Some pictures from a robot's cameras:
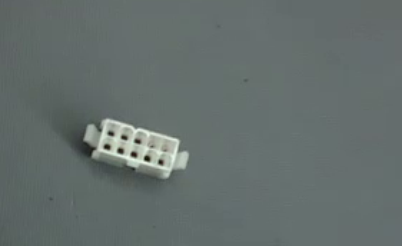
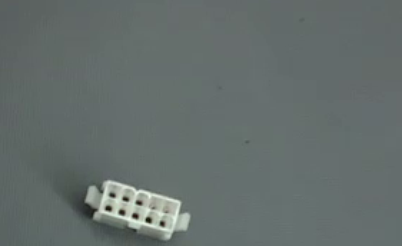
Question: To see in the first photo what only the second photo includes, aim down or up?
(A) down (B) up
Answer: B

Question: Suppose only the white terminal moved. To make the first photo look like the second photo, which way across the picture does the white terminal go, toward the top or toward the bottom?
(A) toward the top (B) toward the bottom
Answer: B

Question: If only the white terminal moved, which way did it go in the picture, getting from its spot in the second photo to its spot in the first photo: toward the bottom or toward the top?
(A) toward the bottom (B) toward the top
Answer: B

